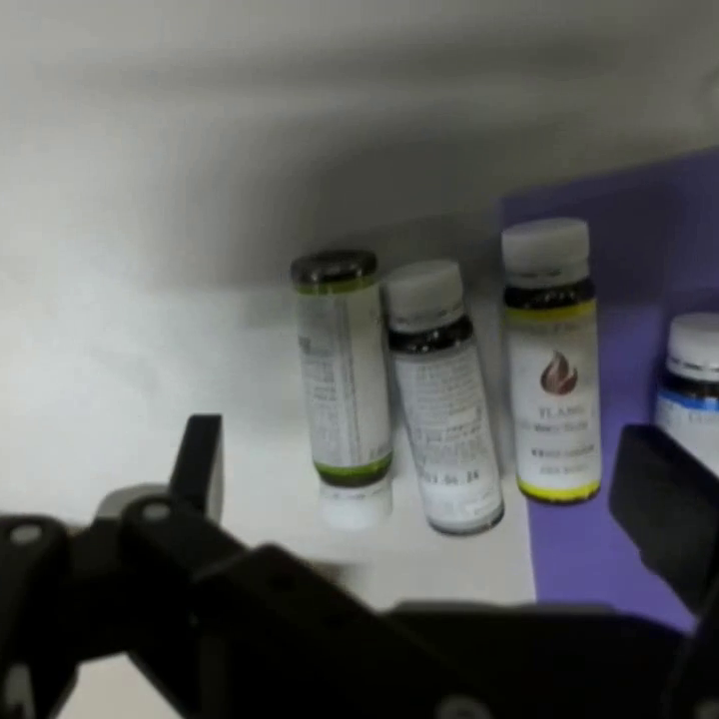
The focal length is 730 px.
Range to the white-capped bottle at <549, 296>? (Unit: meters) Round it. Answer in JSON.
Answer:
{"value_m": 0.19}
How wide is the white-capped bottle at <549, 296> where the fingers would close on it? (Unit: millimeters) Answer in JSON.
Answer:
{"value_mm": 23}
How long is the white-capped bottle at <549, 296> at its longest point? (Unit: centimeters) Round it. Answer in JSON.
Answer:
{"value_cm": 8}
